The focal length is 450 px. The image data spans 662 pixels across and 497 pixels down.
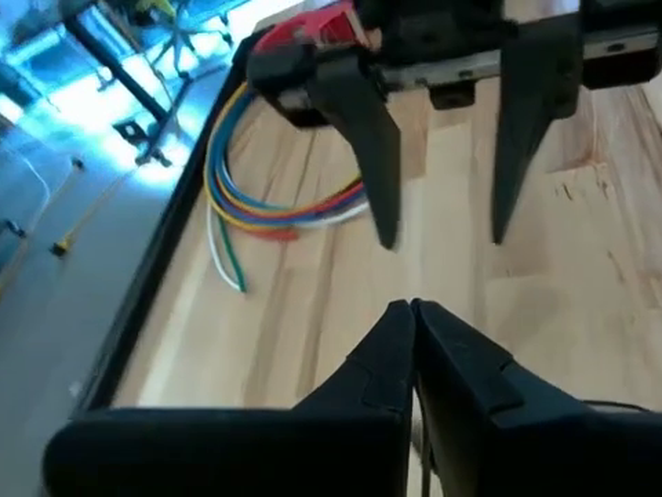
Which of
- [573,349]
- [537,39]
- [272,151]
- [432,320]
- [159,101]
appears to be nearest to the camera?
[432,320]

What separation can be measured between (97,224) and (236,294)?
8.418 ft

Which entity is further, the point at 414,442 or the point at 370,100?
the point at 414,442

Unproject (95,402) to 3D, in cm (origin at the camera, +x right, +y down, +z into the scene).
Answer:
(-19.6, 12.9, 38.6)

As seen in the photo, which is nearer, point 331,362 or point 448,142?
point 331,362

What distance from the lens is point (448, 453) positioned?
0.08 meters

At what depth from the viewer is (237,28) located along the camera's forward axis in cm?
330.1

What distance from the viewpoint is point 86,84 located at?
4194 mm

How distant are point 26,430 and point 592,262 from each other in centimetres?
220.5

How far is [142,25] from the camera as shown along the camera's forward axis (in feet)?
10.44

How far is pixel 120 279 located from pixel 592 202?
7.298 feet

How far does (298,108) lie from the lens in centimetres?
24.0

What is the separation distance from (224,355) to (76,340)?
6.558 ft

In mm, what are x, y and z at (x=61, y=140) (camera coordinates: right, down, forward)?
(-2181, -880, 3789)

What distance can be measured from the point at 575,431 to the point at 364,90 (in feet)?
0.61

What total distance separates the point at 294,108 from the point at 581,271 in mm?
194

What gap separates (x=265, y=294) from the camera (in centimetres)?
38.1

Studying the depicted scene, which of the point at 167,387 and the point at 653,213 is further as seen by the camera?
the point at 167,387

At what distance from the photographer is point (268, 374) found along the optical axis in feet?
1.09

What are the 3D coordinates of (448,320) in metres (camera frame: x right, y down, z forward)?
(0.024, 0.015, 0.090)

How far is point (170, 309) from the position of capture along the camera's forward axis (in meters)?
0.43

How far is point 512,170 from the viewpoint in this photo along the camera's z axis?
172 millimetres

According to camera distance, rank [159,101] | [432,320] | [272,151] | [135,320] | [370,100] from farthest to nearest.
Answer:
[159,101] → [272,151] → [135,320] → [370,100] → [432,320]
